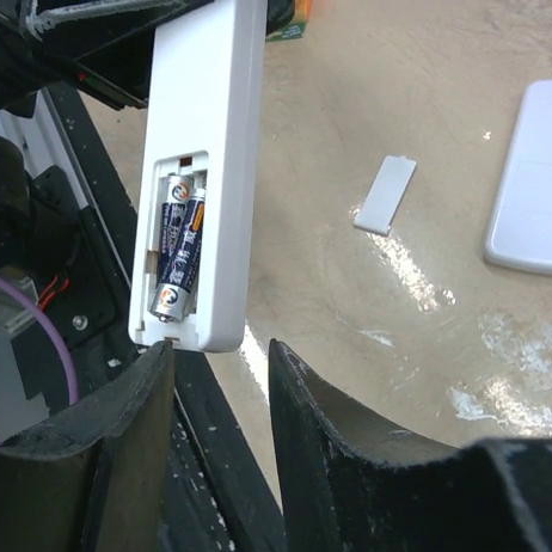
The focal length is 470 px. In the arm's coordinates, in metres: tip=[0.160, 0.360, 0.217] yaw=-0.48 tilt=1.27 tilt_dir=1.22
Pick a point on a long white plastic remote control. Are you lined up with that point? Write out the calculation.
Long white plastic remote control: pixel (214, 143)
Spot straight below the gripper: (218, 350)
Error right in the image ≈ 0.010 m
Error up in the image ≈ 0.057 m
Image right, in the arm's axes = (cos(yaw), sin(yaw)) = (cos(-0.48), sin(-0.48)) = (0.887, -0.462)
Image up, in the arm's axes = (-sin(yaw), cos(yaw)) = (0.462, 0.887)
Move = error right · image right + error up · image up = 0.010 · (0.887, -0.462) + 0.057 · (0.462, 0.887) = (0.035, 0.046) m
Goal = tip + move = (0.160, 0.360) + (0.035, 0.046) = (0.195, 0.406) m
Length of the move = √(0.035² + 0.046²) = 0.058 m
Lined up (within 0.02 m)? 0.058 ≥ 0.02, so no
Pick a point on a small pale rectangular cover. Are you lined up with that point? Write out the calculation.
Small pale rectangular cover: pixel (385, 195)
Spot straight below the gripper: (218, 350)
Error right in the image ≈ 0.052 m
Error up in the image ≈ 0.159 m
Image right, in the arm's axes = (cos(yaw), sin(yaw)) = (cos(-0.48), sin(-0.48)) = (0.887, -0.462)
Image up, in the arm's axes = (-sin(yaw), cos(yaw)) = (0.462, 0.887)
Move = error right · image right + error up · image up = 0.052 · (0.887, -0.462) + 0.159 · (0.462, 0.887) = (0.120, 0.117) m
Goal = tip + move = (0.160, 0.360) + (0.120, 0.117) = (0.280, 0.477) m
Length of the move = √(0.120² + 0.117²) = 0.168 m
Lined up (within 0.02 m)? 0.168 ≥ 0.02, so no
